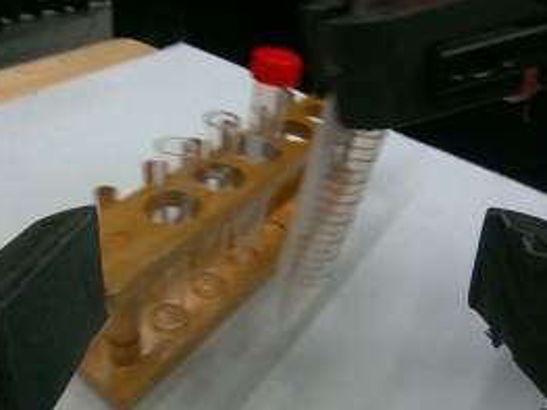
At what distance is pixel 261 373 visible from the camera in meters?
0.223

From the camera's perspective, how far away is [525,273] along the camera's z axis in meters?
0.082

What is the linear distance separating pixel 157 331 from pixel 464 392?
160 millimetres

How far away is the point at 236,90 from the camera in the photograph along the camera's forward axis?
464 mm

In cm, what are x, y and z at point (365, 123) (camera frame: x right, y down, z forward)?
(2.0, -1.8, 10.1)

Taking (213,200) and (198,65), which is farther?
(198,65)

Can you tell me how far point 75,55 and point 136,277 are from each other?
461 millimetres

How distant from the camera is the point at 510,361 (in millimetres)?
256

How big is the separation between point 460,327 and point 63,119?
0.337 m

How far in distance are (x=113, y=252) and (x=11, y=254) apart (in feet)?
0.280

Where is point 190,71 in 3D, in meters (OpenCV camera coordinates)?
(-0.090, -0.143, 0.483)

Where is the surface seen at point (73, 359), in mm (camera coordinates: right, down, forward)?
(-37, 28, 80)

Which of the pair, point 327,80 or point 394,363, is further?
point 394,363

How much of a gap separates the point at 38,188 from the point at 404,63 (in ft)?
0.918

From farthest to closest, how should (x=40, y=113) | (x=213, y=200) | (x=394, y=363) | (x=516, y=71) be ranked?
(x=40, y=113) → (x=394, y=363) → (x=213, y=200) → (x=516, y=71)

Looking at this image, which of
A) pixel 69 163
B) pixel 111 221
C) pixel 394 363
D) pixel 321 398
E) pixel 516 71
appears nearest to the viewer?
pixel 516 71

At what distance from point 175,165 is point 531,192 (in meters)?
0.340

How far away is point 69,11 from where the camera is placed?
226.0 centimetres

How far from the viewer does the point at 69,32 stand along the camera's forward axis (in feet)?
6.842

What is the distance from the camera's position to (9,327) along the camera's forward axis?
61mm

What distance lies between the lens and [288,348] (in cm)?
23.7

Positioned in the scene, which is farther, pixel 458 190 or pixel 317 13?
pixel 458 190

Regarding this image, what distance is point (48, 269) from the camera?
0.235ft
